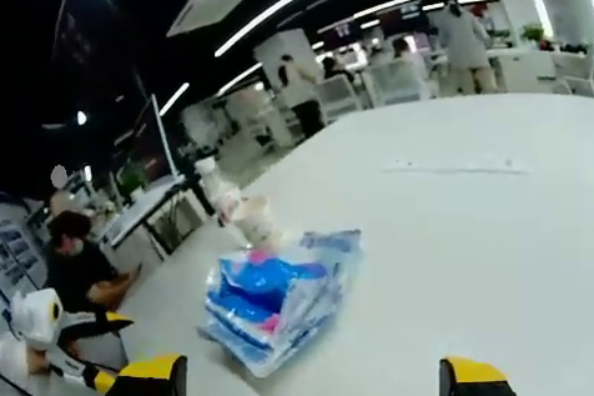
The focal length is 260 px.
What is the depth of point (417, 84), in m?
2.074
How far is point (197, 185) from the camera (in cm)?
79.6
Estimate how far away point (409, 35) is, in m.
2.322
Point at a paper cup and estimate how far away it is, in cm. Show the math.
Pixel: (251, 216)
Edges: (245, 237), (271, 215)
Span in the image = sqrt((271 - 245)**2 + (237 - 215)**2) = 34 px
True span ~ 5.4 cm
Distance = focal length * true span / span in the image = 260 * 5.4 / 34 = 41.3 cm
